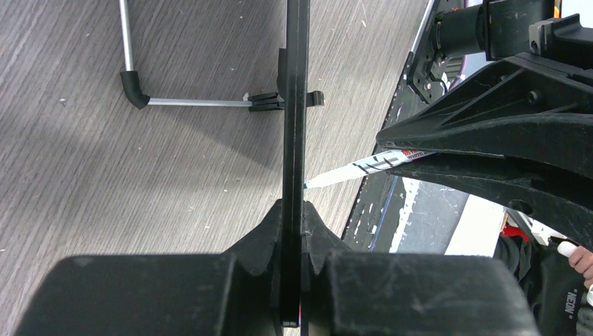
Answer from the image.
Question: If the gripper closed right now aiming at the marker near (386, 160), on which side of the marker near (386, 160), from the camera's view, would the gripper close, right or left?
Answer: Left.

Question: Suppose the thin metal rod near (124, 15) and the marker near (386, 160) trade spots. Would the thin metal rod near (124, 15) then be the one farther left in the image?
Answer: No.

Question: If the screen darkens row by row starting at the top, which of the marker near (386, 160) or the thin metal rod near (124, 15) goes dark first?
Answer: The thin metal rod.

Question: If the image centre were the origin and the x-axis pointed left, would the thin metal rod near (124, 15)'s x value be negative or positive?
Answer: Positive.

